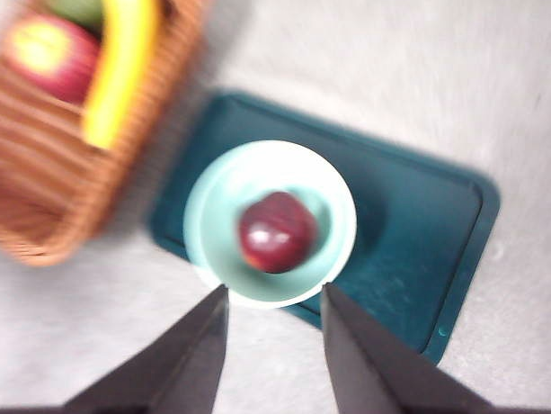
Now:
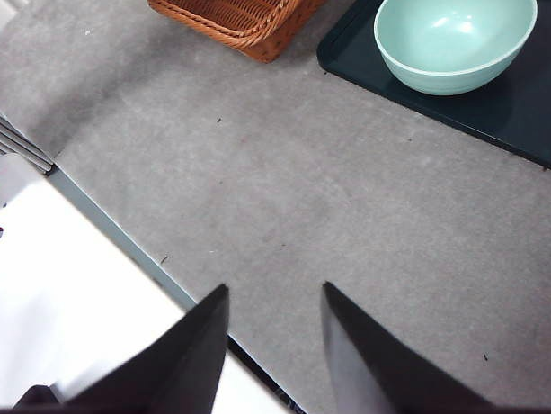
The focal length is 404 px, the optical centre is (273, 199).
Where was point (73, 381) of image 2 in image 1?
out of view
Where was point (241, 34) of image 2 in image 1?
[40, 251]
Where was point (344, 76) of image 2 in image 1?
[182, 258]
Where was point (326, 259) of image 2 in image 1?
out of view
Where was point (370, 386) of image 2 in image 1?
on the gripper
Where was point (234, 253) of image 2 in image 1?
out of view
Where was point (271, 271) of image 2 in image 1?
out of view
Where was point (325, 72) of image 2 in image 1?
[163, 250]
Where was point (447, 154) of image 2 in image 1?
[299, 357]
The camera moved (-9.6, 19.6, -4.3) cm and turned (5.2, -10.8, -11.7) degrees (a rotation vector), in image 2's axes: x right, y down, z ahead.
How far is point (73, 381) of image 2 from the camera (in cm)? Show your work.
In image 1: out of view, so can't triangulate
Depth by eye ~ 35.6 cm
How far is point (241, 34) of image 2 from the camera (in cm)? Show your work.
In image 1: (40, 251)
Lens distortion: small
With the camera's turn undone = (40, 251) rotated by (-5.2, 10.8, 11.7) degrees = (122, 245)
Parallax in y = 245 - 34 = 211 px
Pixels from centre = 245 - 199 = 46 px
Depth = (focal length * move down - pixels from centre * move ahead) / parallax = (404 * 19.6 - 46 * (-4.3)) / 211 = (7918.4 - (-197.8)) / 211 = 8116.2 / 211 = 38.5 cm
